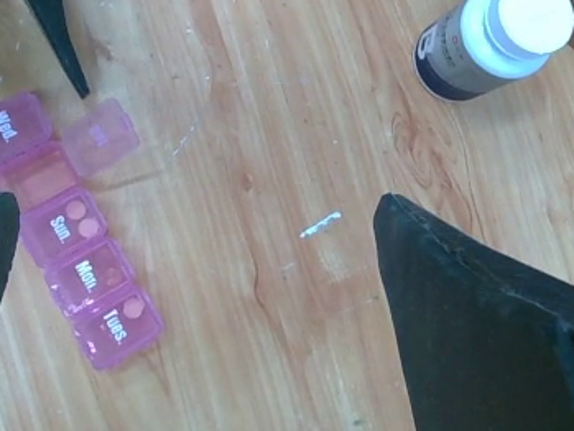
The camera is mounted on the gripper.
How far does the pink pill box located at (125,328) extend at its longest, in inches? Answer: approximately 1.5 inches
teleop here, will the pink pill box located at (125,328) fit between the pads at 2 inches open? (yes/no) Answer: yes
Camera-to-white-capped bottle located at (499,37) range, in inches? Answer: approximately 12.0 inches
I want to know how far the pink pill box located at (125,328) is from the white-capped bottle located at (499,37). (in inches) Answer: approximately 9.0 inches
